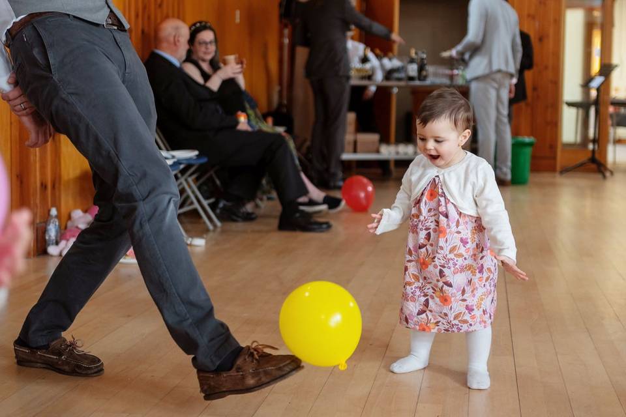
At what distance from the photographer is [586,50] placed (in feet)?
30.9

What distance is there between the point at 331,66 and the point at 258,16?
1.50m

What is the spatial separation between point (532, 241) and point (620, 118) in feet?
24.8

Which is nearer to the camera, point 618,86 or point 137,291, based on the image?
point 137,291

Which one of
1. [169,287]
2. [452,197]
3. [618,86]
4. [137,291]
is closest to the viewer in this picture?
[169,287]

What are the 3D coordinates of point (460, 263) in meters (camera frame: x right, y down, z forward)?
(0.41, 0.15, 2.24)

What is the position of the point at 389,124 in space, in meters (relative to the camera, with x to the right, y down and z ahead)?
(0.87, -0.96, 9.22)

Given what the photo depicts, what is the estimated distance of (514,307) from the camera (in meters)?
3.15

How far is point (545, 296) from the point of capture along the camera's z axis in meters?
3.34

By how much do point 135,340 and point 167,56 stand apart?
272cm

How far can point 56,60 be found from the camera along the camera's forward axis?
6.38ft

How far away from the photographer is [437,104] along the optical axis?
85.5 inches

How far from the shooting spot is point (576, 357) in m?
2.51

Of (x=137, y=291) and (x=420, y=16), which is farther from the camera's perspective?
(x=420, y=16)

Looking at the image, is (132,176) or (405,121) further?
(405,121)

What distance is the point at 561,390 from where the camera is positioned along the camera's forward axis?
7.28ft

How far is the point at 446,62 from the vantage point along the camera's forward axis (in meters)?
10.2

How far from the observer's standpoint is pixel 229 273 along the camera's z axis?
377 centimetres

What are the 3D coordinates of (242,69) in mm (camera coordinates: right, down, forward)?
(-468, -921, 5387)

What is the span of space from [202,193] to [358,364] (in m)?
3.37

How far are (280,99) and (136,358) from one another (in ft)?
22.9

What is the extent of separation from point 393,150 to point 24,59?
6.33m

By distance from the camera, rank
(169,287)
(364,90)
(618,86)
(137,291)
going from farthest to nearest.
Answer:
(618,86) → (364,90) → (137,291) → (169,287)
